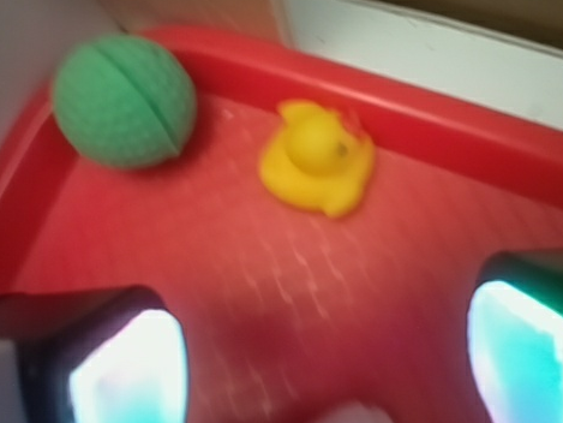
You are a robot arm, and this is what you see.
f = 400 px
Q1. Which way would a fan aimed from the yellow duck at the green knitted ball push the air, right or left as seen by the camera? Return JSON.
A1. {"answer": "left"}

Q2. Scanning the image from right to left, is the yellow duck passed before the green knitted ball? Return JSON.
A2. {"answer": "yes"}

